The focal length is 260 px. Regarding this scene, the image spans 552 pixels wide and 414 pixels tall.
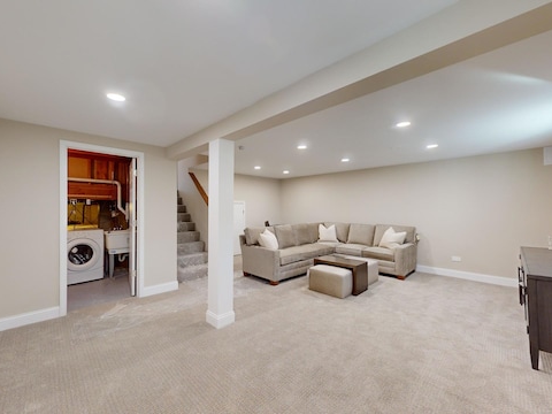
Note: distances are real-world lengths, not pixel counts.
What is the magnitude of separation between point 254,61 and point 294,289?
11.3ft

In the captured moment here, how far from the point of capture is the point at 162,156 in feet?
12.8

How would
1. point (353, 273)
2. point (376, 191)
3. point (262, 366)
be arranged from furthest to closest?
point (376, 191) > point (353, 273) > point (262, 366)

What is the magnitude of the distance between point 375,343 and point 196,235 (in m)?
4.02

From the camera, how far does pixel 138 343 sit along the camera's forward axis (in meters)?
2.42

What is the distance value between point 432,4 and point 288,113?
1.09m

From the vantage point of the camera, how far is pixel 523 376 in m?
2.23

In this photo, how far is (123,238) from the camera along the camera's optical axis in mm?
4743

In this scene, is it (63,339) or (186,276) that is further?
(186,276)

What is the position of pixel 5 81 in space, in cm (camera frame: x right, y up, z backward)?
(-216, 100, -184)

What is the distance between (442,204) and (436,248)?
0.91 metres

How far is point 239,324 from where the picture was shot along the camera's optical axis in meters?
2.90

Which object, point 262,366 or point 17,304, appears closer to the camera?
point 262,366

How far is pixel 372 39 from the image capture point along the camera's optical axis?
1.56 m

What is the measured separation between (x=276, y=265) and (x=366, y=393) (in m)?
2.65

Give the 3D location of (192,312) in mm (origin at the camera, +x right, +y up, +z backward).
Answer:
(-1089, -1344, -3186)

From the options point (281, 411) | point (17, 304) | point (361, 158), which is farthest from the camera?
point (361, 158)

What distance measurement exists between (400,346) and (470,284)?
3047 millimetres

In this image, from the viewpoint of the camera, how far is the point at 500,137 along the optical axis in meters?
3.83

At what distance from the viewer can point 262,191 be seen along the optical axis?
26.2 ft

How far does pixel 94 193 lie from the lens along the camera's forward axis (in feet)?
16.1

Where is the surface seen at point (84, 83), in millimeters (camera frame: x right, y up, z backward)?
(-1542, 989, -1913)

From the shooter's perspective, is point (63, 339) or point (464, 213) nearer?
point (63, 339)
